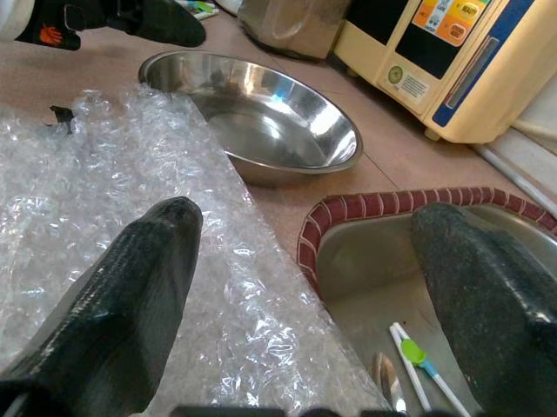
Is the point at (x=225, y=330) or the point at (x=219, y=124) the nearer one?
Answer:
It looks like the point at (x=225, y=330) is nearer.
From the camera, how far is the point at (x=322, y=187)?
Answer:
It's roughly 25.1 cm from the lens.
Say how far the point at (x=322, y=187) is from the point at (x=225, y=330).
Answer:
Looks like 15.6 cm.
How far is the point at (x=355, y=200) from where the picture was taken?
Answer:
Depth: 25.6 cm.
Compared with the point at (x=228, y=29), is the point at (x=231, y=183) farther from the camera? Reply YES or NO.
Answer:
NO
